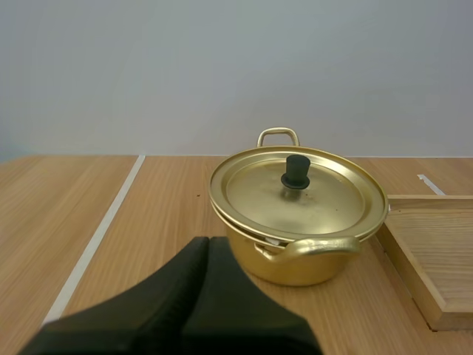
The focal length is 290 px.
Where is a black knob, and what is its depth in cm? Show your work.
Pixel: (294, 179)
Edge pixels: (294, 189), (296, 155)
Size in pixels = √((296 - 294)² + (189 - 155)²) = 34 px
Actual size ≈ 3.2 cm
Distance from the camera = focal length × actual size / size in pixels = 290 × 3.2 / 34 = 27.3 cm
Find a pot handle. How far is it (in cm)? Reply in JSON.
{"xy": [347, 245], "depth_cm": 19.0}
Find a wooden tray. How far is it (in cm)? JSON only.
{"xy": [426, 234], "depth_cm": 32.1}
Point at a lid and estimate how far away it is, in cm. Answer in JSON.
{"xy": [283, 192], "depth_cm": 27.0}
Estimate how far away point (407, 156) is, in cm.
50.3
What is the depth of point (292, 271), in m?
0.243
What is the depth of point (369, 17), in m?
0.380
